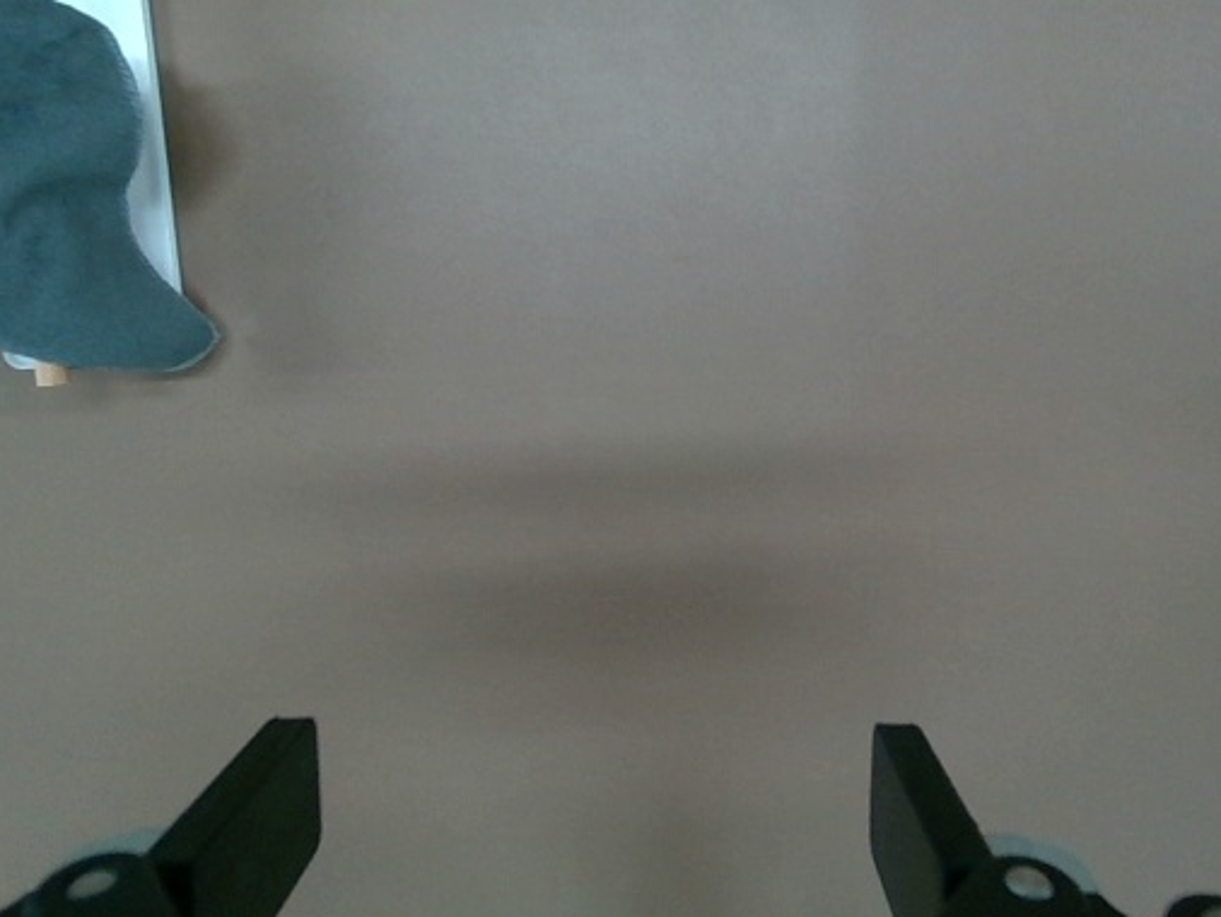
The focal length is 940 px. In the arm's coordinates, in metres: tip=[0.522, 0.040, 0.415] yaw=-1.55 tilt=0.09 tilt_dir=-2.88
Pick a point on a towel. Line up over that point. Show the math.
Towel: pixel (10, 112)
Going straight down, the gripper lands at: (627, 365)
Gap right in the picture ≈ -0.282 m
Gap up in the picture ≈ 0.145 m
Picture right, in the arm's axes = (cos(yaw), sin(yaw)) = (cos(-1.55), sin(-1.55)) = (0.021, -1.000)
Picture up, in the arm's axes = (-sin(yaw), cos(yaw)) = (1.000, 0.021)
Move = gap right × picture right + gap up × picture up = -0.282 × (0.021, -1.000) + 0.145 × (1.000, 0.021) = (0.139, 0.285) m
Goal = tip + move = (0.522, 0.040) + (0.139, 0.285) = (0.661, 0.325) m
Length of the move = √(0.139² + 0.285²) = 0.317 m
Lined up to begin with (within 0.02 m)? 0.317 ≥ 0.02, so no
